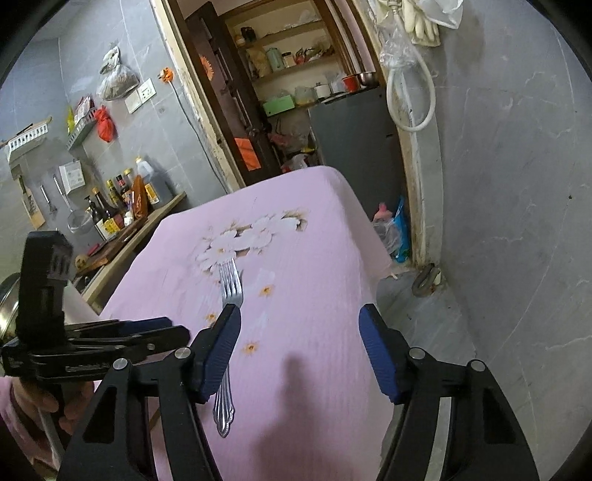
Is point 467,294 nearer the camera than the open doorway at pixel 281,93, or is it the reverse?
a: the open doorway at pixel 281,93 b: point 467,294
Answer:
b
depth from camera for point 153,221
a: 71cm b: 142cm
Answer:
a
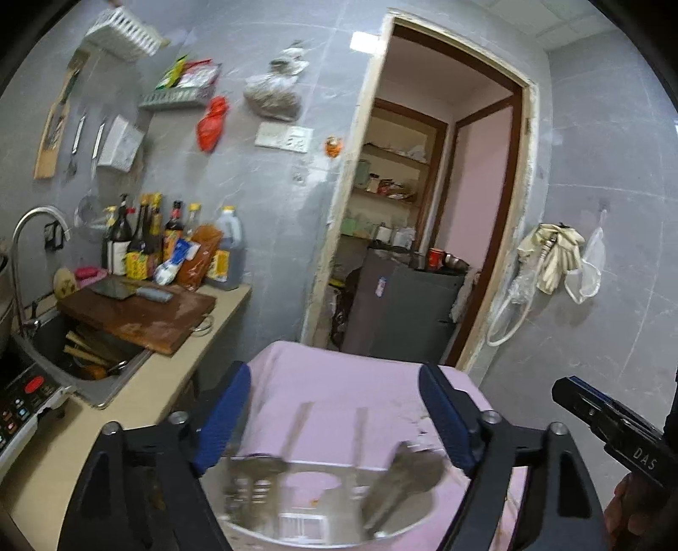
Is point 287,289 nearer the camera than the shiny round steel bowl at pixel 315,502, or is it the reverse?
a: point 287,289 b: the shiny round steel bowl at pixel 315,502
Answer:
b
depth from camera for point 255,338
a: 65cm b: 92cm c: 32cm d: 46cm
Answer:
b
